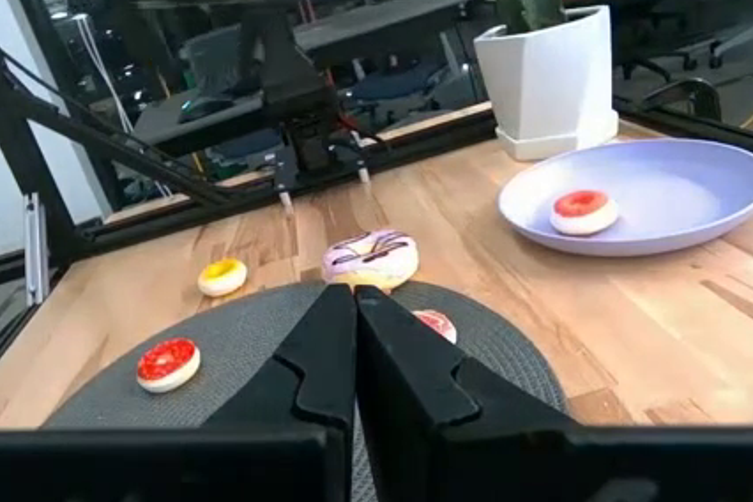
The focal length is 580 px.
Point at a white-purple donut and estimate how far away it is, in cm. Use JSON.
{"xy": [370, 260], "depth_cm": 47.1}
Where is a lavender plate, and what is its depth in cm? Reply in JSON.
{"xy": [688, 188], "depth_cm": 47.4}
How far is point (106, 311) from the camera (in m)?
0.60
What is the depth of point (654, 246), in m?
0.40
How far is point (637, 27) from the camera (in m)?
3.46
